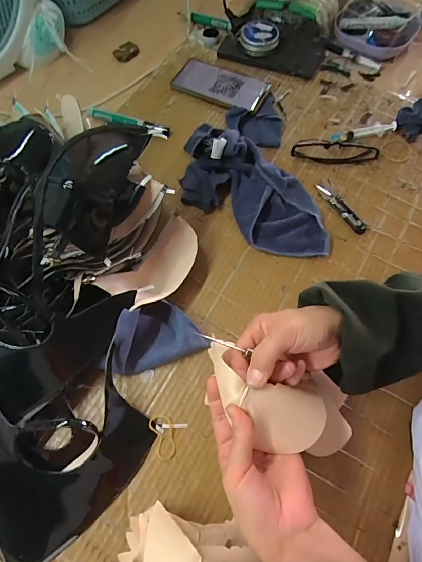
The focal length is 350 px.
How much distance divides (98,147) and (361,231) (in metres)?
0.361

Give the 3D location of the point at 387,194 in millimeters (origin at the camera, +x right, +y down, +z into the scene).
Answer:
(264, -129, 518)

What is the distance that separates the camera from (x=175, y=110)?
0.598m

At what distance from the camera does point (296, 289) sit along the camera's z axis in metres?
0.460

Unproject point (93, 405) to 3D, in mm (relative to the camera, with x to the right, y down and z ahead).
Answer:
(-139, 147, 408)

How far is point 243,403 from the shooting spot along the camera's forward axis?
294 millimetres

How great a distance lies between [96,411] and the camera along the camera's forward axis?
0.404 metres

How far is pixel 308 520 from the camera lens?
0.262 m

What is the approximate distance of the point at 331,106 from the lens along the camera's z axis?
58.2 cm

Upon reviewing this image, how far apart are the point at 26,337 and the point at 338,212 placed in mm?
440

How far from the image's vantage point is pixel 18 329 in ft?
1.255

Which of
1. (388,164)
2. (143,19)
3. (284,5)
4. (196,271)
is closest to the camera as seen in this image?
(196,271)

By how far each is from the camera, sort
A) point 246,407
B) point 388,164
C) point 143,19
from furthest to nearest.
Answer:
point 143,19 → point 388,164 → point 246,407

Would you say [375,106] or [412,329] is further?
[375,106]

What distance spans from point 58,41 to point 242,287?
21.75 inches

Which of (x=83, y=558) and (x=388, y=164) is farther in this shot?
(x=388, y=164)

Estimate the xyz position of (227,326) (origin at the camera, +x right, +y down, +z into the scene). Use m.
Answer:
(0.021, 0.058, 0.445)

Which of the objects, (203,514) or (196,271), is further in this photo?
(196,271)

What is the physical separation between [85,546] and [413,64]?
0.895 meters

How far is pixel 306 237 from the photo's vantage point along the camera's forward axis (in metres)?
0.483

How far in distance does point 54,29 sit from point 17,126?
1.067 feet

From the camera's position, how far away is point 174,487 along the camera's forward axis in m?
0.372

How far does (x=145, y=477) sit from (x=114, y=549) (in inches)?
2.72
